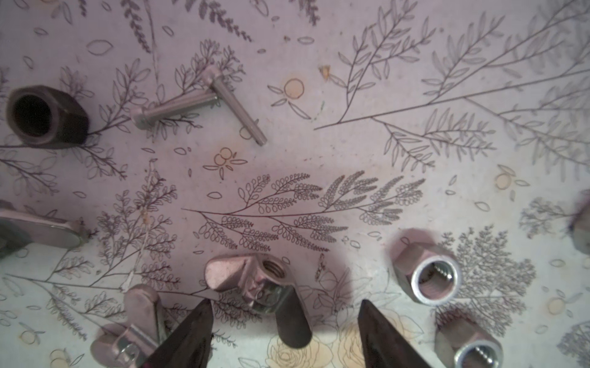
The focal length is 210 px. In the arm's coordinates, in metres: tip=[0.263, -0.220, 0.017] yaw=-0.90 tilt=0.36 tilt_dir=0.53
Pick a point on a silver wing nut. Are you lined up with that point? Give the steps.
Silver wing nut: at (255, 280)
Going straight down, the gripper lands at: (288, 307)
Error right in the image ≈ -0.014 m
Error up in the image ≈ 0.014 m
Image right, in the arm's axes = (cos(yaw), sin(yaw)) = (cos(-0.90), sin(-0.90)) = (0.622, -0.783)
Image up, in the arm's axes = (-sin(yaw), cos(yaw)) = (0.783, 0.622)
Move = error right × image right + error up × image up = -0.014 × (0.622, -0.783) + 0.014 × (0.783, 0.622) = (0.002, 0.020) m
New position = tip + move = (0.263, -0.220) + (0.002, 0.020) = (0.265, -0.200) m
Length of the move = √(0.002² + 0.020²) = 0.02010 m
Lined up (within 0.02 m)? 0.02010 ≥ 0.02, so no
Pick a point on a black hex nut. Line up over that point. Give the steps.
Black hex nut: at (48, 116)
Going straight down, the gripper lands at: (288, 307)
Error right in the image ≈ -0.095 m
Error up in the image ≈ 0.079 m
Image right, in the arm's axes = (cos(yaw), sin(yaw)) = (cos(-0.90), sin(-0.90)) = (0.622, -0.783)
Image up, in the arm's axes = (-sin(yaw), cos(yaw)) = (0.783, 0.622)
Move = error right × image right + error up × image up = -0.095 × (0.622, -0.783) + 0.079 × (0.783, 0.622) = (0.003, 0.124) m
New position = tip + move = (0.263, -0.220) + (0.003, 0.124) = (0.266, -0.096) m
Length of the move = √(0.003² + 0.124²) = 0.124 m
Already lined up (within 0.02 m)? 0.124 ≥ 0.02, so no
